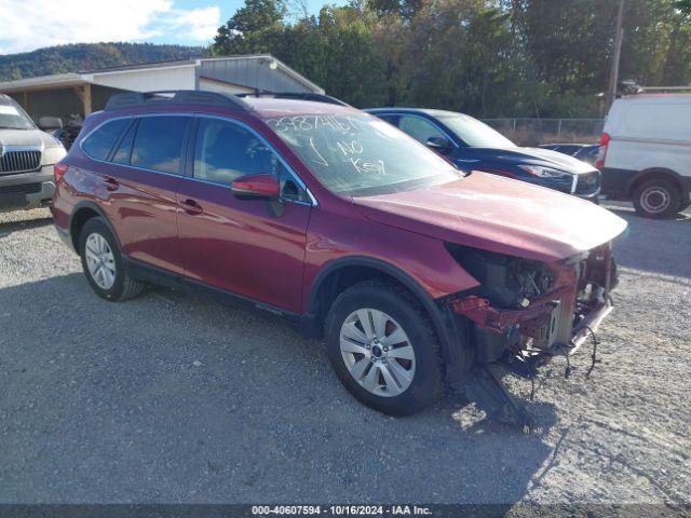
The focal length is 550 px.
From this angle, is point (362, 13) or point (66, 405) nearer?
point (66, 405)

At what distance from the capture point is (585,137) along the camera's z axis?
25.1 metres

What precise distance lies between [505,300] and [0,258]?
6.07m

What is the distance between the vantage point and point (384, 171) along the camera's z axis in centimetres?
391

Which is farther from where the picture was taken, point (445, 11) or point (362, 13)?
point (362, 13)

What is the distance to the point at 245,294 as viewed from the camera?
387cm

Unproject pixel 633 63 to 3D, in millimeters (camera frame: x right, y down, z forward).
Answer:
(18516, -12611, 35500)

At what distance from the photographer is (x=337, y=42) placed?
3238 centimetres

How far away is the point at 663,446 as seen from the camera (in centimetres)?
304

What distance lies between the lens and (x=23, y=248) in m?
6.94

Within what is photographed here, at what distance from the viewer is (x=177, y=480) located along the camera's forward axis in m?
2.77

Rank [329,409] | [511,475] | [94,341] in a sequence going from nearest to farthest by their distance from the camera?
[511,475], [329,409], [94,341]

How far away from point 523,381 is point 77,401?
2892mm

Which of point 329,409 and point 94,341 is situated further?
point 94,341

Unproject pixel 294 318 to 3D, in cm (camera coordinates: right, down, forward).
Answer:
(-34, 39, 363)

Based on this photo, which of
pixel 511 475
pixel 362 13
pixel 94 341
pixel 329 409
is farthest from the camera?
pixel 362 13

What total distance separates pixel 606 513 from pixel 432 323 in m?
1.20

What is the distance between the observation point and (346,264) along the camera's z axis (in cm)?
324

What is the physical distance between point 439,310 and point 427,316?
4.9 inches

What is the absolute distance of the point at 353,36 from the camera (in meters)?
32.2

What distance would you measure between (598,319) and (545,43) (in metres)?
39.1

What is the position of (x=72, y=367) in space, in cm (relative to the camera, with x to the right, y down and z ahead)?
(-192, 76, 388)

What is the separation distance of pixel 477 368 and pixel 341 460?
0.92m
